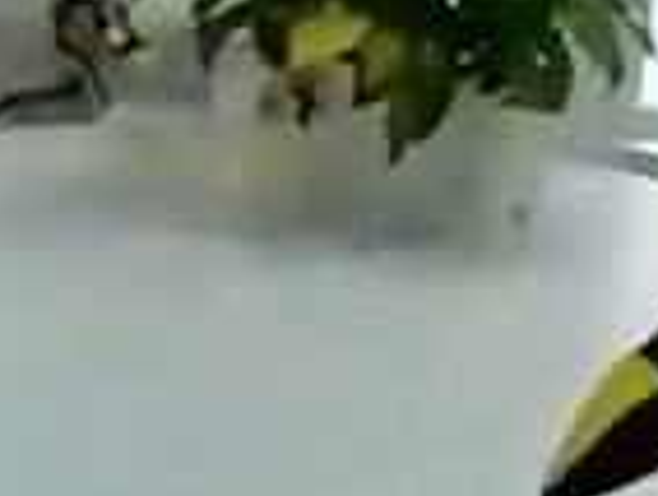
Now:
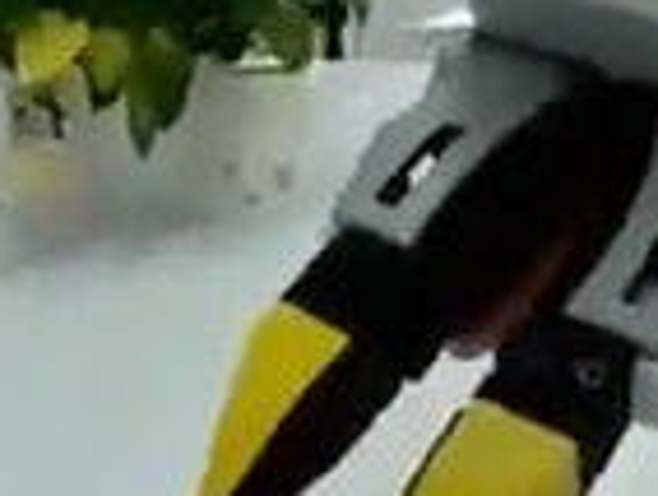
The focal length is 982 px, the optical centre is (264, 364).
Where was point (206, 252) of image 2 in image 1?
[438, 263]
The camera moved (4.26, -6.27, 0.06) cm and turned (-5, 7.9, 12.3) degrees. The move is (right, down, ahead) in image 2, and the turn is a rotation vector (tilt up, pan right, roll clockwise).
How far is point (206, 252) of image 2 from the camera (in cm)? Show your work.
Match in image 1: (438, 263)
Lens distortion: small
With the camera's turn undone = (438, 263) rotated by (5, -7.9, -12.3) degrees = (269, 157)
Shift in y = 157 - 252 = -95 px
Pixels from centre = 157 - 364 = -207 px
Depth = (focal length · move down - pixels from centre · move ahead) / shift = (982 · (-6.27) - (-207) · 0.06) / (-95) = (-6157.14 - (-12.42)) / (-95) = -6144.72 / (-95) = 64.7 cm
